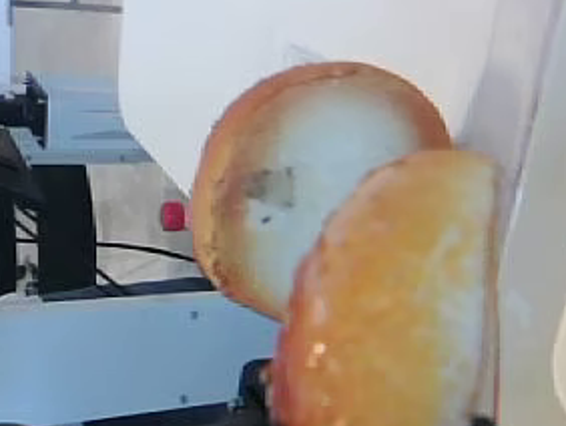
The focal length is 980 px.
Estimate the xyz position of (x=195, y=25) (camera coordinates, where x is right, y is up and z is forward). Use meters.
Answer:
(-0.050, 0.108, 0.585)

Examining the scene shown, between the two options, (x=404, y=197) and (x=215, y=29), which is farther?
(x=215, y=29)

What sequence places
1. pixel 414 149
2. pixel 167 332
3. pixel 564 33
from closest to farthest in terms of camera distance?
pixel 564 33
pixel 414 149
pixel 167 332

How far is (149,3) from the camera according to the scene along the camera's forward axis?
65.0 cm

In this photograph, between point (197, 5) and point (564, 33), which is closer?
point (564, 33)

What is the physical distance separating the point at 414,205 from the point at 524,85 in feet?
0.64

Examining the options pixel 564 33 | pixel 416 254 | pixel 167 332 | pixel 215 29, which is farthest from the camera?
pixel 167 332

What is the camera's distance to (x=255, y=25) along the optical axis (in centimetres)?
51.2

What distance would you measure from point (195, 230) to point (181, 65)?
0.30m

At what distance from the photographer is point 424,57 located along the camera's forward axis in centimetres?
38.0

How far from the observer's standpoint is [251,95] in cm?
31.3

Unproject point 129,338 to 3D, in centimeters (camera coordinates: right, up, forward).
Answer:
(-15.0, -12.3, 96.7)

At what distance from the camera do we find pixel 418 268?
108mm

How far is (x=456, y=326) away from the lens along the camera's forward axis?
0.10 metres

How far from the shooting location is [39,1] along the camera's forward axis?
2640mm

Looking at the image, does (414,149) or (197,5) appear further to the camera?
(197,5)

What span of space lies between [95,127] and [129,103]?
1.726 feet

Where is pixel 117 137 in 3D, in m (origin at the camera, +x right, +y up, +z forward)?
(-0.201, 0.091, 1.226)

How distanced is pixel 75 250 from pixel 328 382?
2.47m

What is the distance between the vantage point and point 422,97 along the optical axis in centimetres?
33.2

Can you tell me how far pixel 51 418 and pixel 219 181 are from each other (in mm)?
687

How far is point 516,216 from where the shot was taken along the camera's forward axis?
0.974 ft

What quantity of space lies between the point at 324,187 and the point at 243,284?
1.64 inches
